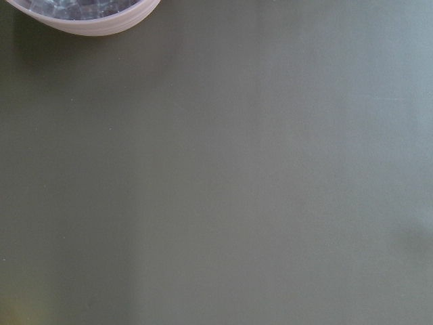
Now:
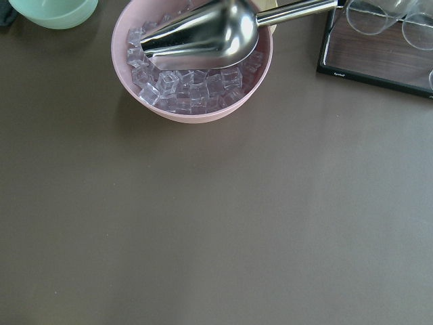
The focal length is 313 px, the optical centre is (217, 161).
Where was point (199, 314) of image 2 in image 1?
[168, 240]
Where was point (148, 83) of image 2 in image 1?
out of view
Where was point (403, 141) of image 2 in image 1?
[347, 16]
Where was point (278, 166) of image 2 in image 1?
[219, 70]
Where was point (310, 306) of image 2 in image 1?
[277, 205]
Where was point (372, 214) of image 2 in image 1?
[325, 101]
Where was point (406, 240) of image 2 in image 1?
[361, 120]
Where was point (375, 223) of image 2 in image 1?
[329, 110]
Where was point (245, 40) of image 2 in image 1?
out of view
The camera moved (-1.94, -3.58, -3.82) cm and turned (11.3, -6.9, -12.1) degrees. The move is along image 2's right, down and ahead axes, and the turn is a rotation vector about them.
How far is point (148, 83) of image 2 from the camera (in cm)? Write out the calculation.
Same point in image 1: out of view, so can't triangulate
Depth by eye ≈ 40.2 cm
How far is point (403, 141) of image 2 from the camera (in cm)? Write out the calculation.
Same point in image 1: (347, 16)
Lens distortion: small
With the camera's turn undone = (347, 16) rotated by (-11.3, 6.9, 12.1) degrees = (406, 112)
Disparity in y = 112 − 141 = -29 px
Pixels from centre = 112 − 161 = -49 px
Depth = (focal length × move down − pixels from centre × move ahead) ÷ disparity = (313 × (-3.58) − (-49) × (-3.82)) ÷ (-29) = (-1120.54 − 187.18) ÷ (-29) = -1307.72 ÷ (-29) = 45.1 cm
